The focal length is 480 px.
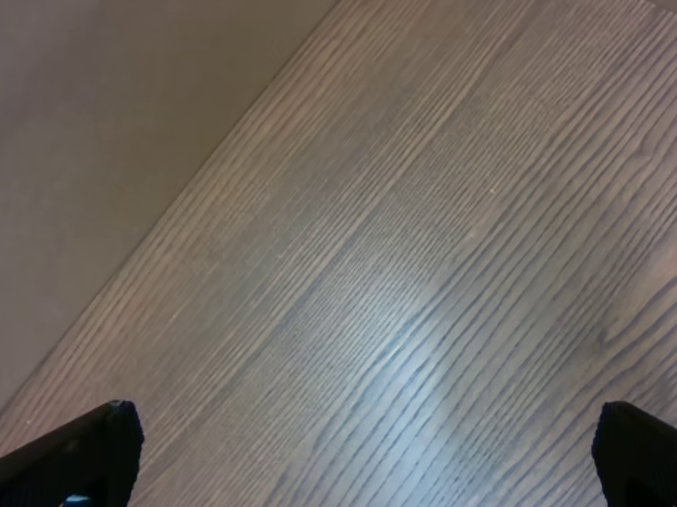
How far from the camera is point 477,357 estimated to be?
369 millimetres

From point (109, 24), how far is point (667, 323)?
0.446 meters

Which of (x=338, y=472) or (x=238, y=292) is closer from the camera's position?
(x=338, y=472)

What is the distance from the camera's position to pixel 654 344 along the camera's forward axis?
0.336 m

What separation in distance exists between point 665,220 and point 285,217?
1.022 ft

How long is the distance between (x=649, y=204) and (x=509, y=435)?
208mm

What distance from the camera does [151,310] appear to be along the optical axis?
1.517 feet

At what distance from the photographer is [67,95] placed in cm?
33.8

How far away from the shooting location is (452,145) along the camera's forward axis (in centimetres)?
41.2

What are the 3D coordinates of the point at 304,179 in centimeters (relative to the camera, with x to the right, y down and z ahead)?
(-3.1, -6.9, 44.6)

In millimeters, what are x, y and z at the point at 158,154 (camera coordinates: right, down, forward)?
(-160, -89, 433)

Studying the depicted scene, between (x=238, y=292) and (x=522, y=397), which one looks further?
(x=238, y=292)

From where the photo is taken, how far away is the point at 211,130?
46.3 cm

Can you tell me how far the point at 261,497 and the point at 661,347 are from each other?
331 mm

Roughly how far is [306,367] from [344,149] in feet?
0.650

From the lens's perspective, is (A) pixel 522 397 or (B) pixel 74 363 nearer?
(A) pixel 522 397

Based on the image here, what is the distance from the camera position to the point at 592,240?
36.3 centimetres

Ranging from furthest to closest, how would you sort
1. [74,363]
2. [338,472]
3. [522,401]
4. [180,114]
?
[74,363] > [180,114] > [338,472] > [522,401]

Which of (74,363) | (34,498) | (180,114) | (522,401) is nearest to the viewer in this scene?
(34,498)

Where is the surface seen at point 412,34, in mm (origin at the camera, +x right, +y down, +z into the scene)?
(70, -206, 447)

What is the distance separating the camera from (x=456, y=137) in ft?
1.354

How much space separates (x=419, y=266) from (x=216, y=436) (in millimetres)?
229

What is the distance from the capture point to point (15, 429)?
1.565ft
